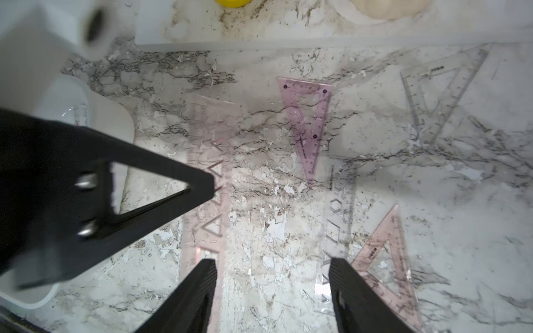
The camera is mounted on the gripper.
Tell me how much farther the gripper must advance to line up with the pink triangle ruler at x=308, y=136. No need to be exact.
around 15cm
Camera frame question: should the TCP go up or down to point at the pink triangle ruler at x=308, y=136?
up
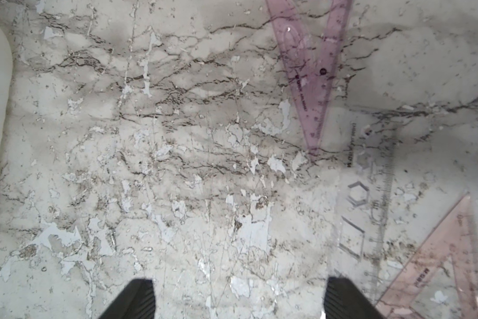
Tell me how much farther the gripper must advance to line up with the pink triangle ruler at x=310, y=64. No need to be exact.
around 13cm
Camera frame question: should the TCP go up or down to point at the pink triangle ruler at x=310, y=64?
up
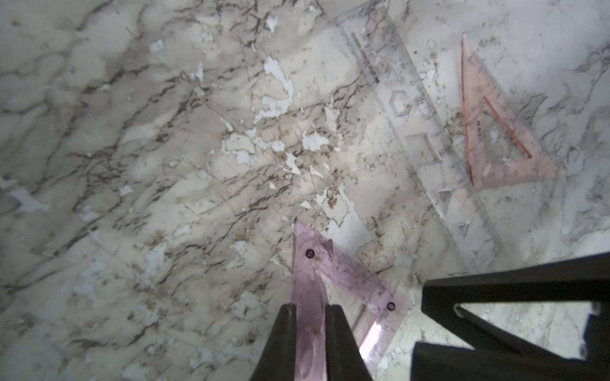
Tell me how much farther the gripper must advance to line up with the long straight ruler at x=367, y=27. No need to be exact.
around 6cm
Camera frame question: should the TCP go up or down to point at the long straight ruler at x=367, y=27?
up
